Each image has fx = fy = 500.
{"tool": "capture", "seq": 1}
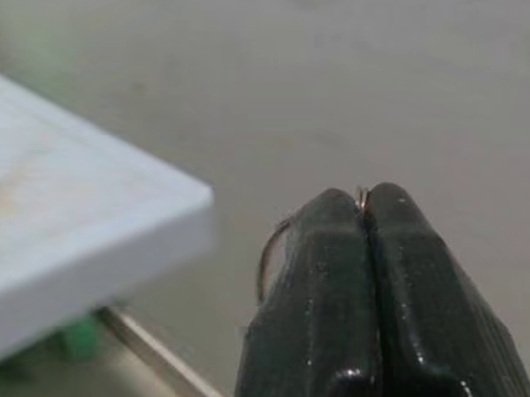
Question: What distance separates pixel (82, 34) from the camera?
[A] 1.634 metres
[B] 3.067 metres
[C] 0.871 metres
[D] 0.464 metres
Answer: [C]

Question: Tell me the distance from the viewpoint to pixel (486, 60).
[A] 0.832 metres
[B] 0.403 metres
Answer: [B]

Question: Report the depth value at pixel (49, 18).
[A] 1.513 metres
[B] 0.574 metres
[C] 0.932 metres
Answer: [C]

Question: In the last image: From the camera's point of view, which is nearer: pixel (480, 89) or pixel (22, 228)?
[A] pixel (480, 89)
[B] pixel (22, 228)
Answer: [B]

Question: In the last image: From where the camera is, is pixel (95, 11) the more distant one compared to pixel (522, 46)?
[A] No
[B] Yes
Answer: [B]

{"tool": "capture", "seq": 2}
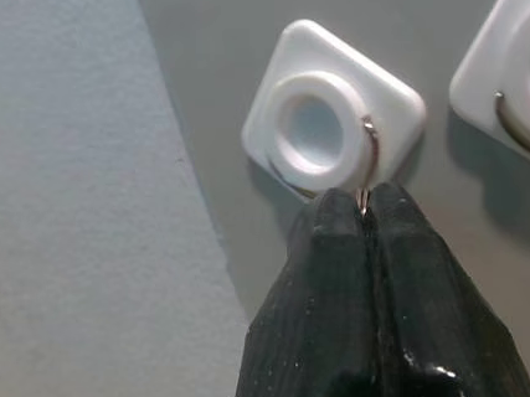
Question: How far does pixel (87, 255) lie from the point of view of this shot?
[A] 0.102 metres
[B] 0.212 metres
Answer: [B]

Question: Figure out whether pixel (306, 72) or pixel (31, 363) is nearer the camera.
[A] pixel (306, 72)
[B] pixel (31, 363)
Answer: [A]

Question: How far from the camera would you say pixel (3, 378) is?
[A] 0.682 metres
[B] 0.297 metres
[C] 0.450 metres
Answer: [B]

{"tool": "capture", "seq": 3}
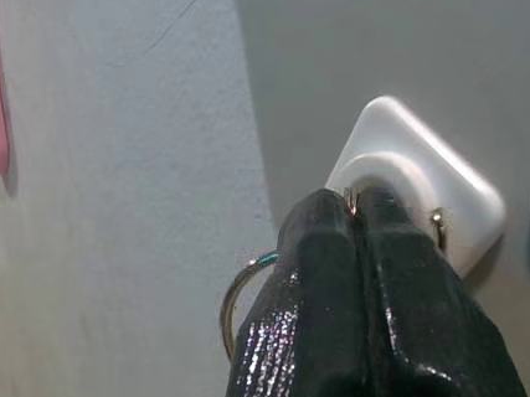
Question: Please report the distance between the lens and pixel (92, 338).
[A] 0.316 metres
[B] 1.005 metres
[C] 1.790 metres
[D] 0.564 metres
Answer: [A]

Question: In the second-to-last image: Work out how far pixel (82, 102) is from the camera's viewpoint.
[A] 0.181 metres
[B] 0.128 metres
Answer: [A]

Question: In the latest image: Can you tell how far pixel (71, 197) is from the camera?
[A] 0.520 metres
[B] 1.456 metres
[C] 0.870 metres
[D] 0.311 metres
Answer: [D]

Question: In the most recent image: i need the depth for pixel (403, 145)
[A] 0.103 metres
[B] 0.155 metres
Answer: [A]

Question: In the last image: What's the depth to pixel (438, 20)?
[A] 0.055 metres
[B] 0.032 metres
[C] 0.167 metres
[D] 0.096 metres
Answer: [D]

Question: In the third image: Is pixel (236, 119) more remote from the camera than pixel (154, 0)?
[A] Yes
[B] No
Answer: [B]

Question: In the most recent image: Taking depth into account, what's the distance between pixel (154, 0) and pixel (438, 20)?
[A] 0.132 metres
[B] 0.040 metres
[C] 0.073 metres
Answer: [A]

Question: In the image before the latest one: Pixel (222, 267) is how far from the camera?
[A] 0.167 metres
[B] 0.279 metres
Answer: [A]

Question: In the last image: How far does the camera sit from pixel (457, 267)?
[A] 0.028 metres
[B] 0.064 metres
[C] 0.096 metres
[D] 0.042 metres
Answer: [C]

